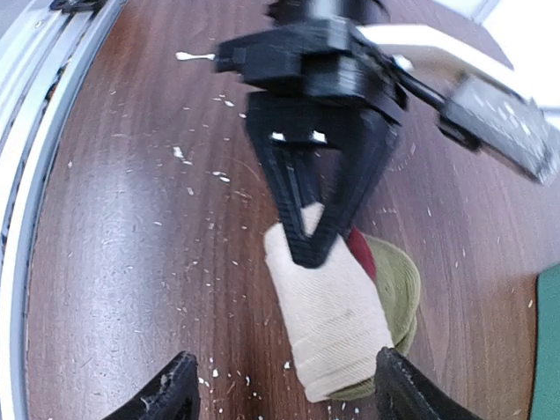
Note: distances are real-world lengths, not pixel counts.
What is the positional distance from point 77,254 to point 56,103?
129 mm

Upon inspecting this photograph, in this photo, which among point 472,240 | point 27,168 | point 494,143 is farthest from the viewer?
point 472,240

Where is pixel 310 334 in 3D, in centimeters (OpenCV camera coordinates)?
(1.4, 5.9, 13.4)

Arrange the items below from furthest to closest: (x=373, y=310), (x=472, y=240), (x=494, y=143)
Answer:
(x=472, y=240)
(x=373, y=310)
(x=494, y=143)

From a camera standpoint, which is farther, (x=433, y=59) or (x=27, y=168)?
(x=27, y=168)

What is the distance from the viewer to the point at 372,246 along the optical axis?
0.622ft

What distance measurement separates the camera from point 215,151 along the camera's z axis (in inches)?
7.81

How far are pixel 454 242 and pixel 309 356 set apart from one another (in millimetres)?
163

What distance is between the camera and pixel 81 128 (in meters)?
0.180

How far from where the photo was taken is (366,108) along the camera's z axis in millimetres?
112

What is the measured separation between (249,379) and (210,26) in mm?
300

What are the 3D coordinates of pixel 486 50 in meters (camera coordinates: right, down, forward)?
(0.408, -0.314, 0.435)

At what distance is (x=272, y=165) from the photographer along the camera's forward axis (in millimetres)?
147

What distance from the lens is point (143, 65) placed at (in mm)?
216

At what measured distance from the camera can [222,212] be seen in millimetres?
183

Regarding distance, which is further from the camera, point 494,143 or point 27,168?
point 27,168

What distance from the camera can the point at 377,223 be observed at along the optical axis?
0.207 m

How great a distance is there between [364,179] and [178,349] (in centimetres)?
13.0

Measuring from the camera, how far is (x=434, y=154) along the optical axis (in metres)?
0.253

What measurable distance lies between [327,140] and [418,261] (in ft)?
0.431

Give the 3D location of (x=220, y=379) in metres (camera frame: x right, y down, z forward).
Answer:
(-0.033, 0.093, 0.144)

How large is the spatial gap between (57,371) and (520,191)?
45.5 centimetres

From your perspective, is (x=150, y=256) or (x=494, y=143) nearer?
(x=494, y=143)
